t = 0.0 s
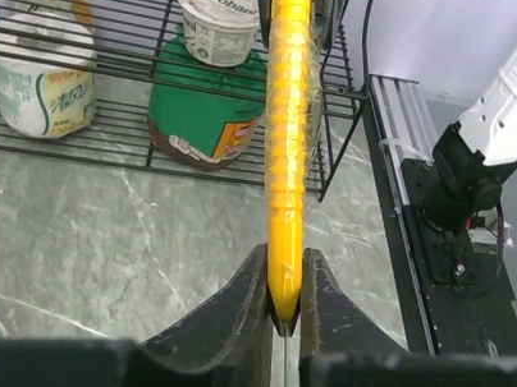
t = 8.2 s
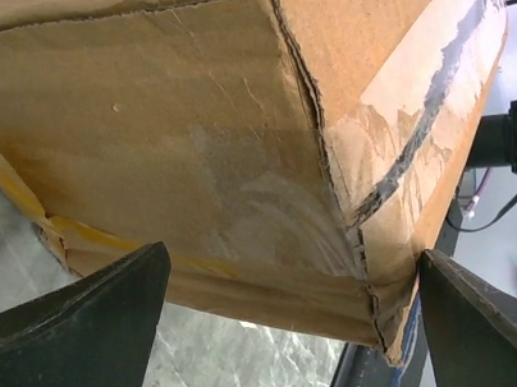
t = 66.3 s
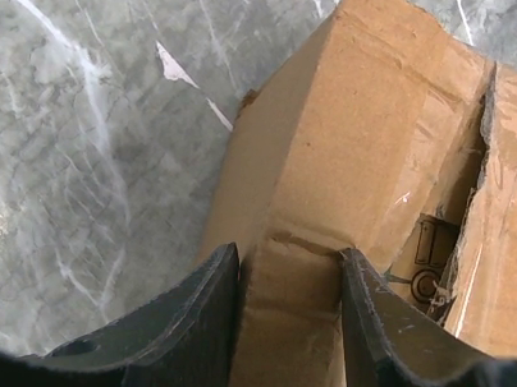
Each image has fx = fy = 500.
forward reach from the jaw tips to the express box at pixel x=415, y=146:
2.9 cm
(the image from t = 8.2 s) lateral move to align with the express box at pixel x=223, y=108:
Left: 1.3 cm
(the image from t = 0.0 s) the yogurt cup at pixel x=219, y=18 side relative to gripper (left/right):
Left
